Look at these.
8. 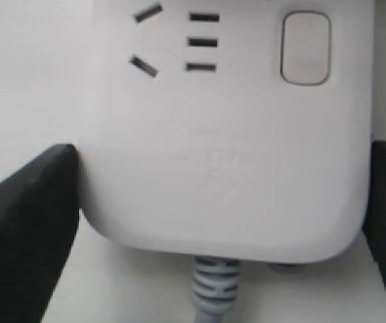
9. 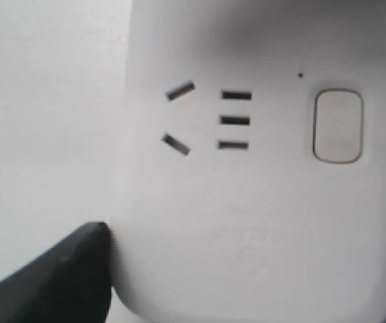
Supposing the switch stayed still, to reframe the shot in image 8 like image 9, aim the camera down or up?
Up.
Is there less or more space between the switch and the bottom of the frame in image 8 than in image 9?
More.
